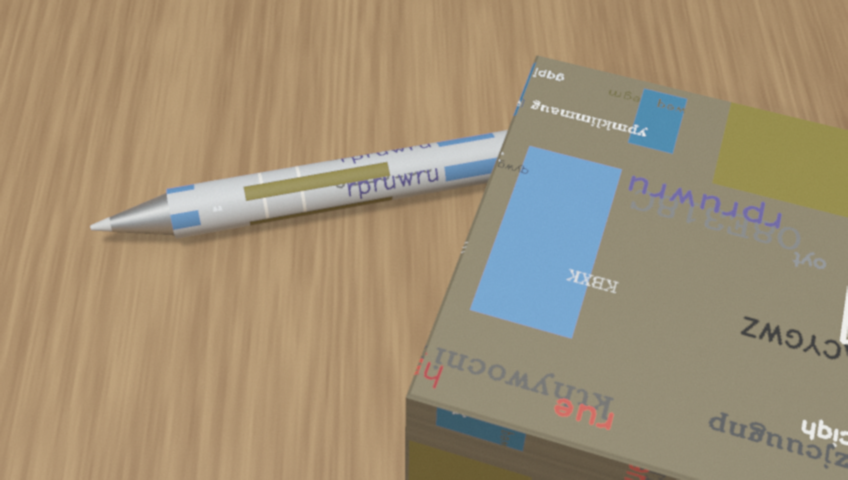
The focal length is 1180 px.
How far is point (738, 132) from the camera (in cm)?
27.0
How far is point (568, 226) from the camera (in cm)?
25.4
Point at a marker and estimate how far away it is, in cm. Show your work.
Pixel: (312, 188)
Opposite edges: (296, 166), (304, 215)
Size in pixels = sqrt((304 - 296)**2 + (215 - 166)**2) = 50 px
Real size ~ 1.4 cm
Depth = focal length * real size / size in pixels = 1180 * 1.4 / 50 = 33.0 cm
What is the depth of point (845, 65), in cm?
36.7
